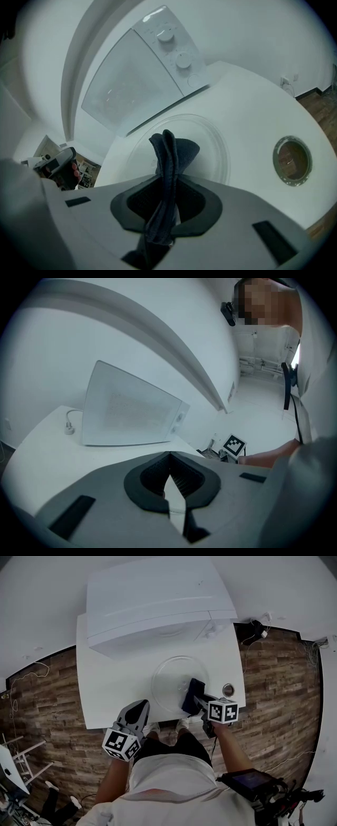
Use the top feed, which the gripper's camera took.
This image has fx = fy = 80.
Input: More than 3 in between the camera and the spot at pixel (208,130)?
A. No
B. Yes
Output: B. Yes
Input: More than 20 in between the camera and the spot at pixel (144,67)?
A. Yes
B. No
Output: B. No
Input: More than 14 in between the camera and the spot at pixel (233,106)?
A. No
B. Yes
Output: A. No
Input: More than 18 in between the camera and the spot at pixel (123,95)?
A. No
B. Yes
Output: A. No
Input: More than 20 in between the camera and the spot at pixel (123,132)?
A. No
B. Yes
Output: A. No
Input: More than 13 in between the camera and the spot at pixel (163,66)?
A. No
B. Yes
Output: A. No
